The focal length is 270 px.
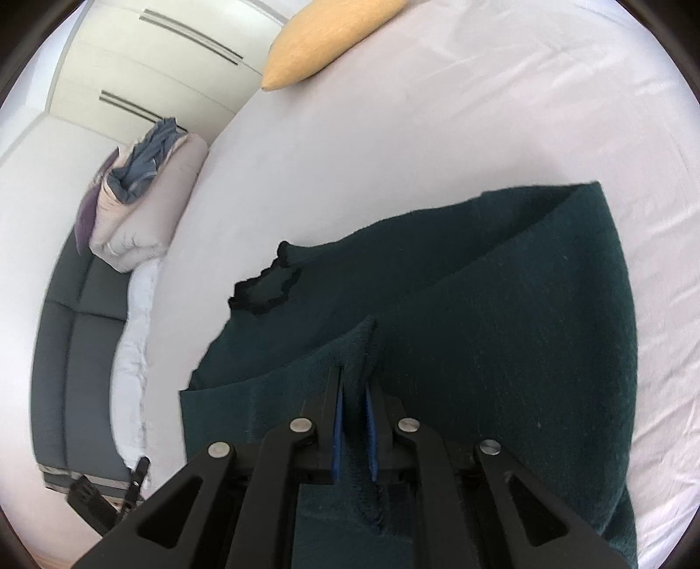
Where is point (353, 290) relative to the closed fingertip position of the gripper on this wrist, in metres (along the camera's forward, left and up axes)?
(0.040, 0.001, 0.046)

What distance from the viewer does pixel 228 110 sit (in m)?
1.625

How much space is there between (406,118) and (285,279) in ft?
0.587

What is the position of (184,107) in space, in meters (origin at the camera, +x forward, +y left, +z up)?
(1.463, 1.401, 1.641)

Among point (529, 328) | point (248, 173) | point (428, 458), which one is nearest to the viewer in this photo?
point (428, 458)

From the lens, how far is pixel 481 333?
98mm

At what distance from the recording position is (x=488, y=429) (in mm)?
85

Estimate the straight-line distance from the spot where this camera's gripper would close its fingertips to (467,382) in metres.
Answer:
0.055

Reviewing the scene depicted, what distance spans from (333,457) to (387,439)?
1.7cm

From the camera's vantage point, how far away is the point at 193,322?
1.555ft

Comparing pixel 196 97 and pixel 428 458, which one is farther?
pixel 196 97

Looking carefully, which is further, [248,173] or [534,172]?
[248,173]

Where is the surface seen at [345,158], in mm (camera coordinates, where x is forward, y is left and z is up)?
(241, 7, 146)

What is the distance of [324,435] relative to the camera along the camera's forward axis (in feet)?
0.242

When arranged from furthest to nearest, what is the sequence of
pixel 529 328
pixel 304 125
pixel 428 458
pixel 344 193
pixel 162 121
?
pixel 162 121 > pixel 304 125 > pixel 344 193 > pixel 529 328 > pixel 428 458

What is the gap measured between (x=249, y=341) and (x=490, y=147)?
10.16 inches

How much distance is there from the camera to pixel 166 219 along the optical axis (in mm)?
950

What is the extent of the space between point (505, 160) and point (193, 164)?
1.428m

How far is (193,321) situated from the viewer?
475 millimetres

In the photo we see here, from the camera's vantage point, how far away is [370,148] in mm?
217

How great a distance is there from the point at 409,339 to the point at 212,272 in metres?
0.451

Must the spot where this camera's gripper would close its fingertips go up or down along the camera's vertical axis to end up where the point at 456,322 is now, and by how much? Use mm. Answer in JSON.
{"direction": "up", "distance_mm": 29}

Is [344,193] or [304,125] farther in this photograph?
[304,125]

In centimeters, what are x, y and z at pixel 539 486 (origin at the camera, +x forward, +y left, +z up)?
(4.5, -4.7, -4.6)

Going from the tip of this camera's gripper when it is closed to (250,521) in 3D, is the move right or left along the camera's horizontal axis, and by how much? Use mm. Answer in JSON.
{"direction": "left", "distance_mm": 22}

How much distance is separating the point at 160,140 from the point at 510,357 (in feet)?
4.953

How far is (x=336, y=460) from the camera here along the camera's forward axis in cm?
6.7
